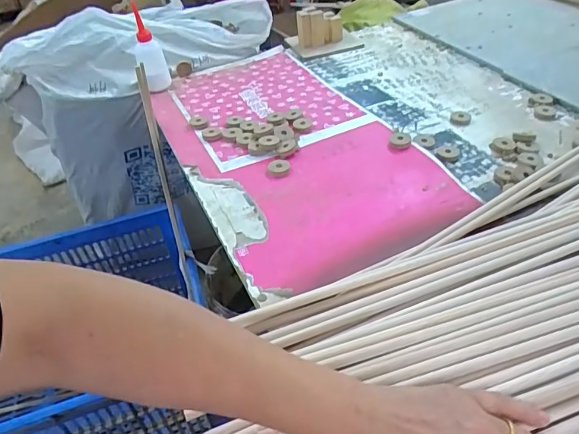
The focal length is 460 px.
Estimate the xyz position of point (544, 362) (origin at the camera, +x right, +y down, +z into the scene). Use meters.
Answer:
(0.216, 0.123, 0.386)

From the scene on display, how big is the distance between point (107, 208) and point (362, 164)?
811mm

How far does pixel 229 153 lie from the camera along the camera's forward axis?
76.3 cm

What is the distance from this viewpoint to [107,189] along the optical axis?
3.892 ft

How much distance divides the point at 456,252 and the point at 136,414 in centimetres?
61.7

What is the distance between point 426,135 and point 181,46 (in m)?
0.605

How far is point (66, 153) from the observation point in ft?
3.538

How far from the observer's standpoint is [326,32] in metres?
1.042

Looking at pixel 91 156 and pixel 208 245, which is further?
pixel 208 245

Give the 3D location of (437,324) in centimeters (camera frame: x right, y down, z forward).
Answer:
(13.7, 9.9, 42.1)

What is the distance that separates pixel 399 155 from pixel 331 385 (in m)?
0.474

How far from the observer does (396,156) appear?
714 millimetres

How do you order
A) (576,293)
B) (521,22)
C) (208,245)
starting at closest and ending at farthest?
1. (576,293)
2. (521,22)
3. (208,245)

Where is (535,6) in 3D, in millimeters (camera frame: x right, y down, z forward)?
(589, -502, 1090)

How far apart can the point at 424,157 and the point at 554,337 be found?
1.188ft

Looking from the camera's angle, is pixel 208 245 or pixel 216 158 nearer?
pixel 216 158

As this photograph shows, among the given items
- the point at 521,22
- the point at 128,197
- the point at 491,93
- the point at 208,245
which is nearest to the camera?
the point at 491,93

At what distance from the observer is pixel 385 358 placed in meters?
0.391

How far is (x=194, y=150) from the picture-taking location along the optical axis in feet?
2.535

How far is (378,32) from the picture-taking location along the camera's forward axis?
1.090 meters

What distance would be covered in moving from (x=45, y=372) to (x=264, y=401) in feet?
0.447

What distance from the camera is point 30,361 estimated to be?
0.879ft

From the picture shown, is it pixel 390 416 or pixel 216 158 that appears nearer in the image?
pixel 390 416
